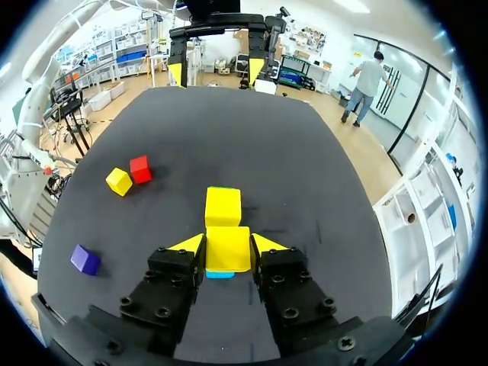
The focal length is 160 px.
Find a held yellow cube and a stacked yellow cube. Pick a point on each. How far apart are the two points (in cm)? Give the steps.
Held yellow cube: pixel (227, 247), depth ≈ 9.9 cm
Stacked yellow cube: pixel (224, 207), depth ≈ 13.5 cm
Offset in the image plane ≈ 2.1 cm
Depth offset = 13.5 − 9.9 = 3.6 cm
Total distance = √(offset in the image plane² + depth offset²) = √(2.1² + 3.6²) = 4.2 cm
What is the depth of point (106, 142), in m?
0.294
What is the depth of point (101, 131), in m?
1.476
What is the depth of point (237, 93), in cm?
51.7
